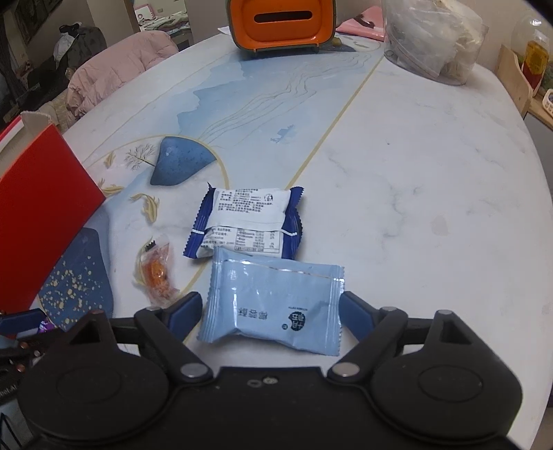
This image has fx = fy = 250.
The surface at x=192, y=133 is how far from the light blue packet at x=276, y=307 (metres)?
0.230 m.
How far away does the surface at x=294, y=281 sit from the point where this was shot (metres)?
0.154 m.
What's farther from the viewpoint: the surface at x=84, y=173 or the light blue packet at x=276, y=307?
The surface at x=84, y=173.
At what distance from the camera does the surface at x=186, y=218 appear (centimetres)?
21.0 cm.
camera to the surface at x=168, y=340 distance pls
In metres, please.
0.070 m.
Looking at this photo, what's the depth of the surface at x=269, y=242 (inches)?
6.8 in.
